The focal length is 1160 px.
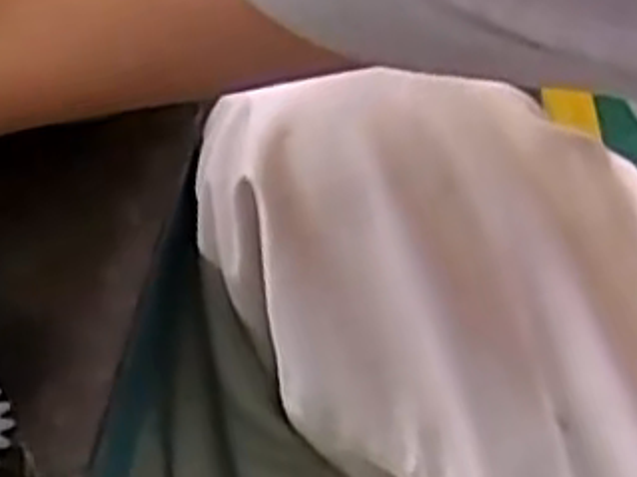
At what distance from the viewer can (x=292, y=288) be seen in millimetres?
455

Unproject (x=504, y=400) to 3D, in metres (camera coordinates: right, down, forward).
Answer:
(0.069, 0.061, 0.437)

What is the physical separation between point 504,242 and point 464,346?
4.2 centimetres

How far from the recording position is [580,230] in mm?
452

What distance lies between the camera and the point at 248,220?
0.456 metres

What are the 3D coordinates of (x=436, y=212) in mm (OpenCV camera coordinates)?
(43, -10, 430)

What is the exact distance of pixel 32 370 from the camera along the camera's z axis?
41.2cm

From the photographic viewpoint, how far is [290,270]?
0.453 m

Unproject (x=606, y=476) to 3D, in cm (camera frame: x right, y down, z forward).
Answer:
(10.5, 8.7, 43.0)

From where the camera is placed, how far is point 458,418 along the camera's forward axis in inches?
17.39

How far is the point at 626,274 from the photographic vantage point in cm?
45.2

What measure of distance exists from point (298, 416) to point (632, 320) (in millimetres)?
137

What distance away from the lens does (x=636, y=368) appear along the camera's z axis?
17.34 inches

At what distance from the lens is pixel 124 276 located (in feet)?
1.521

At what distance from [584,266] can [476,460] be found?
0.278ft

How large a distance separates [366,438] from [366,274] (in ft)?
0.221

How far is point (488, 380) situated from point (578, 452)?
0.137 feet

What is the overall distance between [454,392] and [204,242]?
125 millimetres
